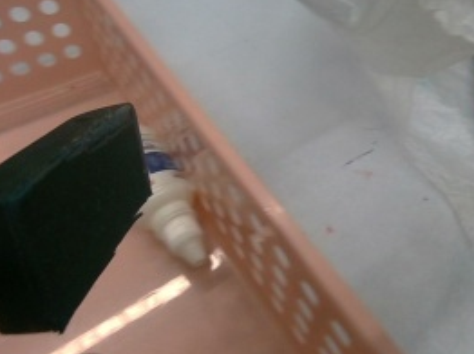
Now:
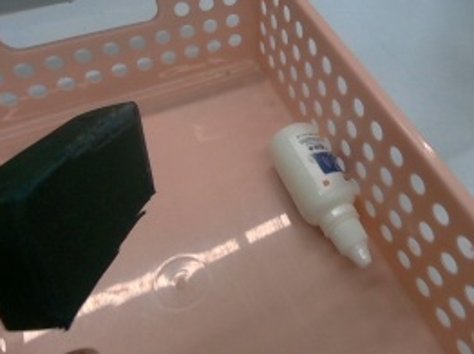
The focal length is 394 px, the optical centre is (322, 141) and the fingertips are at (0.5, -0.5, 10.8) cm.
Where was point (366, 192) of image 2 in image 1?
[198, 187]
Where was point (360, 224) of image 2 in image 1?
[194, 221]
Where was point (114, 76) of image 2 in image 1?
out of view
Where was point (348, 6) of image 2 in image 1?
[211, 5]
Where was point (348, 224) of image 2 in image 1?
[177, 223]
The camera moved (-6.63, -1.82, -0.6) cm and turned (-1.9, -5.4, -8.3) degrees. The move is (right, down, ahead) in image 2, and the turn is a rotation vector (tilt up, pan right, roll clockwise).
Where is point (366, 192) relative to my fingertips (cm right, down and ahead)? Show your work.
Same point in image 1: (198, 187)
Lens distortion: small
With the camera's turn undone = (198, 187) rotated by (1.9, 5.4, 8.3) degrees = (234, 158)
Shift in x = 234 - 366 = -132 px
Pixels from centre = 234 - 322 = -88 px
Depth = (focal length * move right - pixels from centre * move ahead) / shift = (394 * (-6.63) - (-88) * (-0.6)) / (-132) = (-2612.22 - 52.8) / (-132) = -2665.02 / (-132) = 20.2 cm
Right of the camera = (x - centre x) * depth / focal length = (366 - 322) * 20.2 / 394 = 2.3 cm
Down from the camera = (y - centre y) * depth / focal length = (192 - 141) * 20.2 / 394 = 2.6 cm
Offset = (right, down, depth) - fingertips = (2.3, 2.6, 20.2) - (0.5, -0.5, 10.8) = (1.8, 3.1, 9.4) cm
Between the fingers? no
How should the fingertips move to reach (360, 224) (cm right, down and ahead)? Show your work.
Same point in image 1: (194, 221)
Lens distortion: small
With the camera's turn undone = (194, 221) rotated by (1.9, 5.4, 8.3) degrees = (226, 190)
Shift in x = 226 - 360 = -134 px
Pixels from centre = 226 - 322 = -96 px
Depth = (focal length * move right - pixels from centre * move ahead) / shift = (394 * (-6.63) - (-96) * (-0.6)) / (-134) = (-2612.22 - 57.6) / (-134) = -2669.82 / (-134) = 19.9 cm
Right of the camera = (x - centre x) * depth / focal length = (360 - 322) * 19.9 / 394 = 1.9 cm
Down from the camera = (y - centre y) * depth / focal length = (224 - 141) * 19.9 / 394 = 4.2 cm
Offset = (right, down, depth) - fingertips = (1.9, 4.2, 19.9) - (0.5, -0.5, 10.8) = (1.4, 4.7, 9.1) cm
Between the fingers? no
